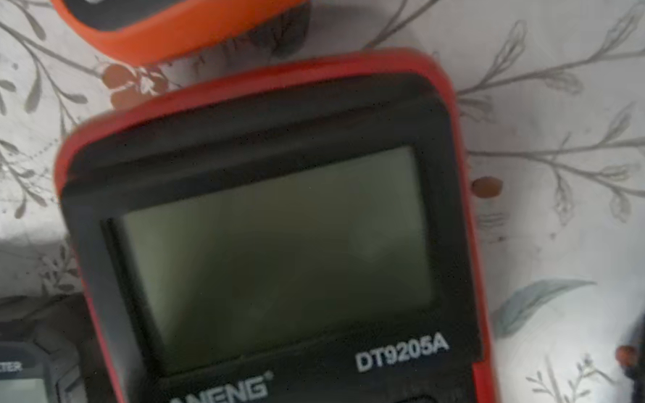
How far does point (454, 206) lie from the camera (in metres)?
0.104

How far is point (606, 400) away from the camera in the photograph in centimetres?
13.9

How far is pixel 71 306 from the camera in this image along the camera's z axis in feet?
0.499

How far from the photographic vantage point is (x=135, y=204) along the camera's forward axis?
4.08 inches

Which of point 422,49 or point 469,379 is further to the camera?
point 422,49

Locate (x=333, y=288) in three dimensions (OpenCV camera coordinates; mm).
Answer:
(3, 18, 109)

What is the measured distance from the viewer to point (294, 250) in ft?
0.349

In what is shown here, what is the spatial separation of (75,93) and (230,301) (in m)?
0.092

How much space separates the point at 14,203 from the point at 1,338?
0.048 m

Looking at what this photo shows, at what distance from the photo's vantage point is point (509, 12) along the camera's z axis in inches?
5.01

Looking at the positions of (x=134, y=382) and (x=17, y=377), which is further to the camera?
(x=17, y=377)

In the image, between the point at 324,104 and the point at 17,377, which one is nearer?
the point at 324,104

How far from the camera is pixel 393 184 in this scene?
10.3cm

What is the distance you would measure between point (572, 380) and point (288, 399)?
0.089m

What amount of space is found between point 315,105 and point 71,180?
0.053m

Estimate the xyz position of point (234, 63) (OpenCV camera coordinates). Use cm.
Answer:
(-2.5, -3.7, 14.6)

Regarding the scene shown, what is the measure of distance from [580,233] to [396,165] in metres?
0.067

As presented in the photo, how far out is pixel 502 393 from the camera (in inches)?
5.72

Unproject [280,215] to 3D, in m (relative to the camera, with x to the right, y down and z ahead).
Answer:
(-0.009, 0.003, 0.104)

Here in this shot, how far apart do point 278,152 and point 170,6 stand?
37 millimetres

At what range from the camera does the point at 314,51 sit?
14.0cm
